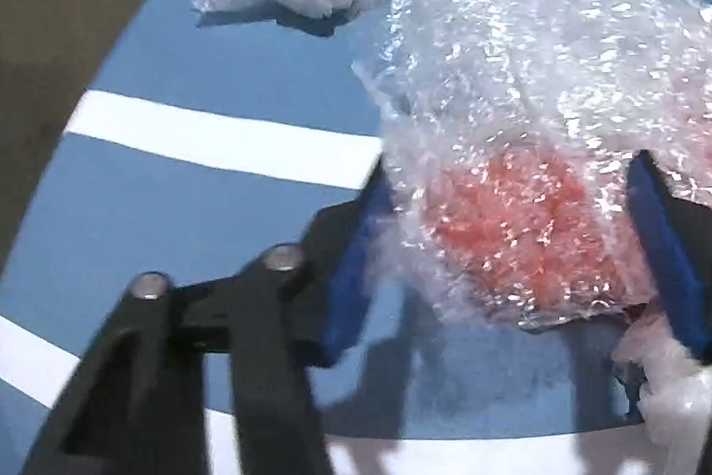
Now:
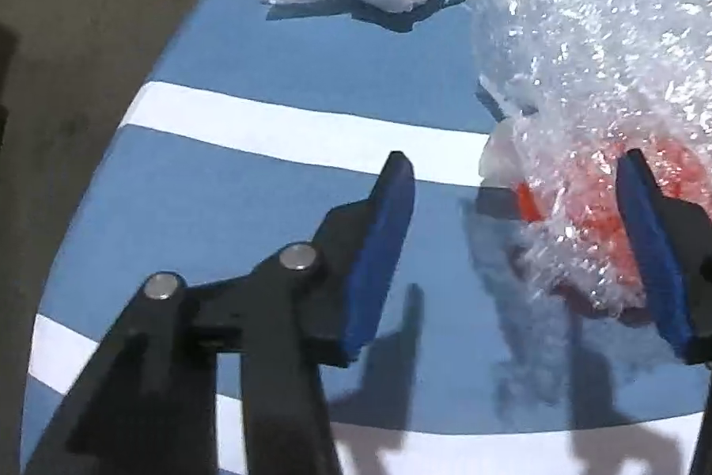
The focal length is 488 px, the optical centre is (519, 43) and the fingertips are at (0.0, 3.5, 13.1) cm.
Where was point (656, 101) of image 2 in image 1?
[544, 111]
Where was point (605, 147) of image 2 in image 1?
[486, 155]
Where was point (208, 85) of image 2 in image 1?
[142, 94]
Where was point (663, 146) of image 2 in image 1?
[547, 159]
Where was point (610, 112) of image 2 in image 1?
[495, 119]
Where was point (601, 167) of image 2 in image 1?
[476, 176]
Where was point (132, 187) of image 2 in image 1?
[75, 194]
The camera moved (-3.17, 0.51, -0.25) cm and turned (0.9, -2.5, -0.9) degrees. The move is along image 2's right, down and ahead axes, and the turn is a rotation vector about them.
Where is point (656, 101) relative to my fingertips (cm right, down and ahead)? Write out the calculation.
Same point in image 1: (544, 111)
Lens distortion: small
Corrected for the turn = (544, 111) rotated by (-0.9, 2.5, 0.9) degrees = (564, 120)
Disparity in x = 564 - 656 = -92 px
Pixels from centre = 564 - 519 = 45 px
Depth = (focal length * move right - pixels from centre * move ahead) / disparity = (488 * (-3.17) - 45 * (-0.25)) / (-92) = (-1546.96 - (-11.25)) / (-92) = -1535.71 / (-92) = 16.7 cm
Right of the camera = (x - centre x) * depth / focal length = (656 - 519) * 16.7 / 488 = 4.7 cm
Down from the camera = (y - centre y) * depth / focal length = (101 - 43) * 16.7 / 488 = 2.0 cm
Offset = (right, down, depth) - fingertips = (4.7, 2.0, 16.7) - (0.0, 3.5, 13.1) = (4.7, -1.5, 3.6) cm
Between the fingers? no
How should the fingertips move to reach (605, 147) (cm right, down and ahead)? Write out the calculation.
Same point in image 1: (486, 155)
Lens distortion: small
Corrected for the turn = (486, 155) rotated by (-0.9, 2.5, 0.9) degrees = (505, 162)
Disparity in x = 505 - 605 = -100 px
Pixels from centre = 505 - 519 = -14 px
Depth = (focal length * move right - pixels from centre * move ahead) / disparity = (488 * (-3.17) - (-14) * (-0.25)) / (-100) = (-1546.96 - 3.5) / (-100) = -1550.46 / (-100) = 15.5 cm
Right of the camera = (x - centre x) * depth / focal length = (605 - 519) * 15.5 / 488 = 2.7 cm
Down from the camera = (y - centre y) * depth / focal length = (147 - 43) * 15.5 / 488 = 3.3 cm
Offset = (right, down, depth) - fingertips = (2.7, 3.3, 15.5) - (0.0, 3.5, 13.1) = (2.7, -0.2, 2.4) cm
Between the fingers? no
